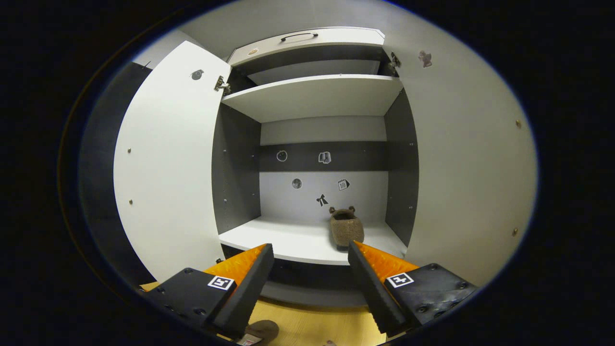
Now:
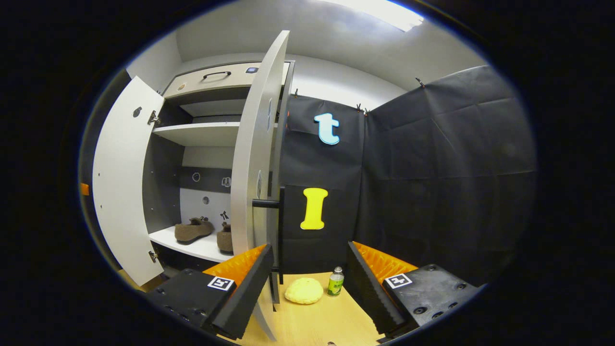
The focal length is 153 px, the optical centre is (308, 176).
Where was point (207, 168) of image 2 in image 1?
[295, 144]
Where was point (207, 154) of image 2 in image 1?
[293, 128]
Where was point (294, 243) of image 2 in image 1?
hidden
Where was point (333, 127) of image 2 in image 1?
hidden
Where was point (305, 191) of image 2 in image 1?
hidden
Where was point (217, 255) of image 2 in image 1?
[334, 254]
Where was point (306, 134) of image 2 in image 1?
hidden
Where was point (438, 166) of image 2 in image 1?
out of view
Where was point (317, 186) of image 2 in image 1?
hidden
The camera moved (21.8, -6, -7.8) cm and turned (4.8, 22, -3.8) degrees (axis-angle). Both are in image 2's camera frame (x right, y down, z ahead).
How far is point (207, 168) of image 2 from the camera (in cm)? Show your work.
Same point in image 1: (295, 144)
Lens distortion: too large to triangulate
Depth: about 60.6 cm
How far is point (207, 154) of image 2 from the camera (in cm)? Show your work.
Same point in image 1: (293, 128)
Lens distortion: too large to triangulate
Depth: about 61.2 cm
